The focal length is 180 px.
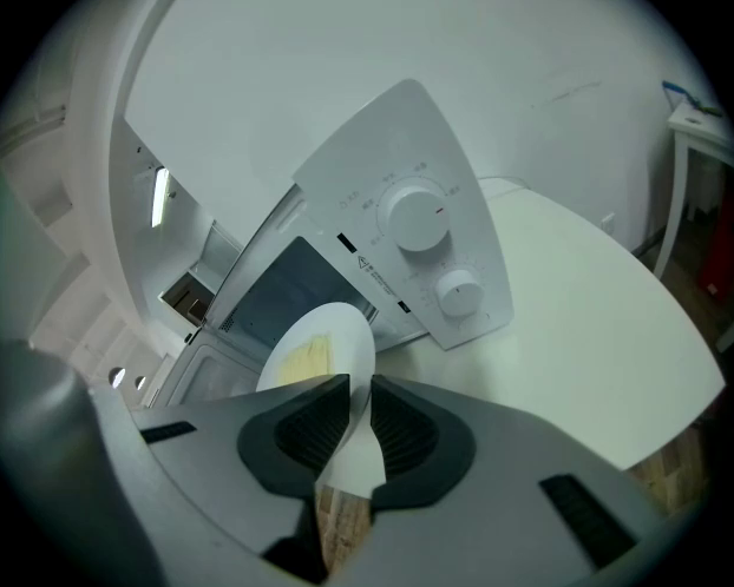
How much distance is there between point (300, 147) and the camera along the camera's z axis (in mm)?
397

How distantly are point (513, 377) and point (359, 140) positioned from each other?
259 mm

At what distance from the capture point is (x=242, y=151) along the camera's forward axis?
39.5 centimetres

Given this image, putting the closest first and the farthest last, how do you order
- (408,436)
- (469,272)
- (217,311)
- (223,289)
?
1. (408,436)
2. (469,272)
3. (223,289)
4. (217,311)

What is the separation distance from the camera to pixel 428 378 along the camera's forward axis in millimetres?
229

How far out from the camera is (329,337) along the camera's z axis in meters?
0.15

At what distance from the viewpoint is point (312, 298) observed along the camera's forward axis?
0.55 meters

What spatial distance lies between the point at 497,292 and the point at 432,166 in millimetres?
131

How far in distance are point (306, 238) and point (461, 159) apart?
0.467 ft

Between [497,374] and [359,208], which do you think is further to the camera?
[497,374]

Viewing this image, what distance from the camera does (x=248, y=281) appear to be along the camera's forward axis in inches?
7.89

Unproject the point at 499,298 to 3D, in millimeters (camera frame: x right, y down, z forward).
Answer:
(134, 6, 157)

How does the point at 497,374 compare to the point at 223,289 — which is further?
the point at 223,289

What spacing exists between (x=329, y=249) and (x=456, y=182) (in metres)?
0.12

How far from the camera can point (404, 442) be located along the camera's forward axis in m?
0.07

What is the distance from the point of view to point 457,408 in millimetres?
65

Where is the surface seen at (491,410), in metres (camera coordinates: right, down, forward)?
(0.053, 0.050, 0.059)

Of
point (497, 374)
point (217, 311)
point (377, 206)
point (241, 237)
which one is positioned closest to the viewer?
point (377, 206)

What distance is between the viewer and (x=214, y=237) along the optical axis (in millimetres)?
2849

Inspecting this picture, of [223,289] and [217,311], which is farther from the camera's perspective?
[217,311]

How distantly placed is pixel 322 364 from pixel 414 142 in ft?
0.56

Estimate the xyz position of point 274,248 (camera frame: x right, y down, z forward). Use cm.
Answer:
(-9.6, -4.7, 17.0)

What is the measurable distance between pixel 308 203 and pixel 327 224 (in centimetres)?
2.5
